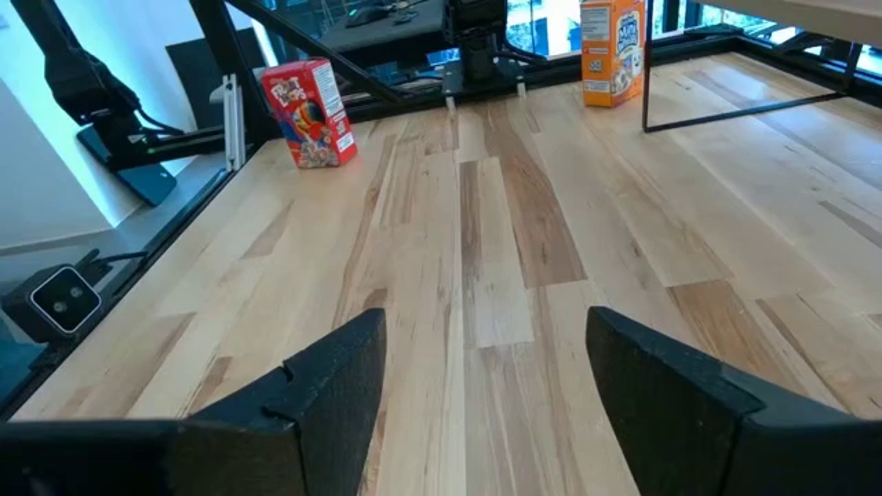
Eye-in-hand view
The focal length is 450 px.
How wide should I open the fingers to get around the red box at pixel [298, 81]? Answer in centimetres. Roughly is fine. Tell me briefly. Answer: Maybe 8 centimetres.
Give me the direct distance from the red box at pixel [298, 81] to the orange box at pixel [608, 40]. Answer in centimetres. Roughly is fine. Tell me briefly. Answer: Just about 36 centimetres.
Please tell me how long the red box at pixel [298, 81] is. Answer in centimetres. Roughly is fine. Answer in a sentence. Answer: It's 13 centimetres long.
